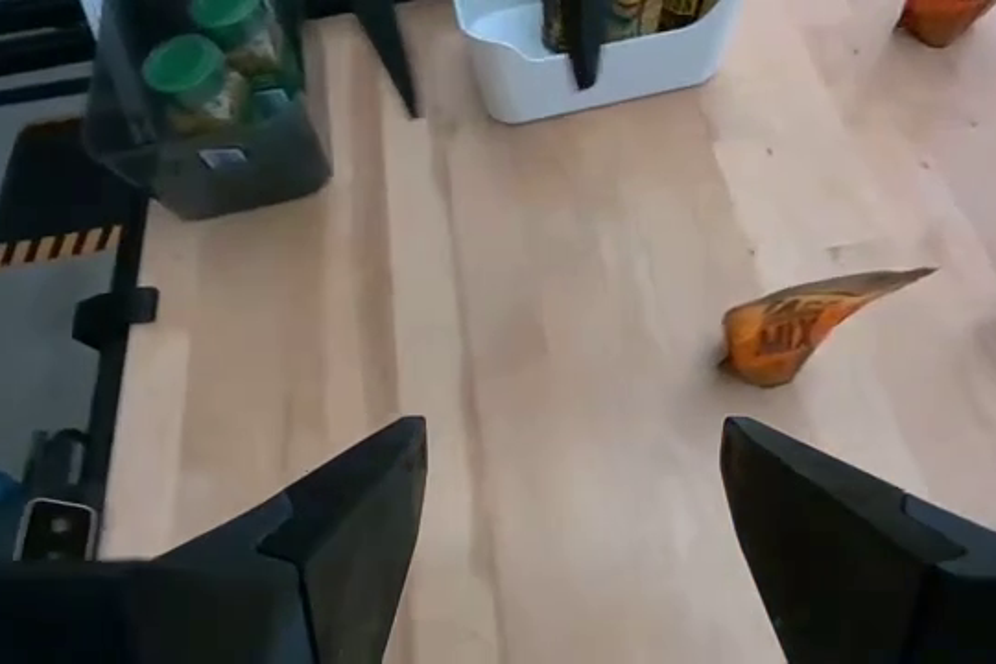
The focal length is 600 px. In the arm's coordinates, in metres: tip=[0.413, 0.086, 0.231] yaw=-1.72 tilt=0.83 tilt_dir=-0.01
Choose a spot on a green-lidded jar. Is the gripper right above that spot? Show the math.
Green-lidded jar: at (189, 74)
Spot straight below the gripper: (603, 562)
Offset right in the image: about -0.222 m
Offset up in the image: about 0.257 m
Image right, in the arm's axes = (cos(yaw), sin(yaw)) = (cos(-1.72), sin(-1.72)) = (-0.149, -0.989)
Image up, in the arm's axes = (-sin(yaw), cos(yaw)) = (0.989, -0.149)
Move = offset right * image right + offset up * image up = -0.222 * (-0.149, -0.989) + 0.257 * (0.989, -0.149) = (0.287, 0.181) m
Target = tip + move = (0.413, 0.086) + (0.287, 0.181) = (0.700, 0.267) m
Length of the move = sqrt(0.287^2 + 0.181^2) = 0.339 m
Lined up (within 0.02 m)? 0.339 >= 0.02, so no
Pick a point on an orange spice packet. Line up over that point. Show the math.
Orange spice packet: at (779, 325)
Spot straight below the gripper: (603, 562)
Offset right in the image: about 0.094 m
Offset up in the image: about 0.103 m
Image right, in the arm's axes = (cos(yaw), sin(yaw)) = (cos(-1.72), sin(-1.72)) = (-0.149, -0.989)
Image up, in the arm's axes = (-sin(yaw), cos(yaw)) = (0.989, -0.149)
Move = offset right * image right + offset up * image up = 0.094 * (-0.149, -0.989) + 0.103 * (0.989, -0.149) = (0.088, -0.108) m
Target = tip + move = (0.413, 0.086) + (0.088, -0.108) = (0.501, -0.022) m
Length of the move = sqrt(0.088^2 + (-0.108)^2) = 0.139 m
Lined up to begin with (within 0.02 m)? 0.139 >= 0.02, so no
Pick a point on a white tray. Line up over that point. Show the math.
White tray: at (655, 63)
Spot straight below the gripper: (603, 562)
Offset right in the image: about 0.056 m
Offset up in the image: about 0.320 m
Image right, in the arm's axes = (cos(yaw), sin(yaw)) = (cos(-1.72), sin(-1.72)) = (-0.149, -0.989)
Image up, in the arm's axes = (-sin(yaw), cos(yaw)) = (0.989, -0.149)
Move = offset right * image right + offset up * image up = 0.056 * (-0.149, -0.989) + 0.320 * (0.989, -0.149) = (0.308, -0.103) m
Target = tip + move = (0.413, 0.086) + (0.308, -0.103) = (0.721, -0.017) m
Length of the move = sqrt(0.308^2 + (-0.103)^2) = 0.325 m
Lined up to begin with (within 0.02 m)? 0.325 >= 0.02, so no
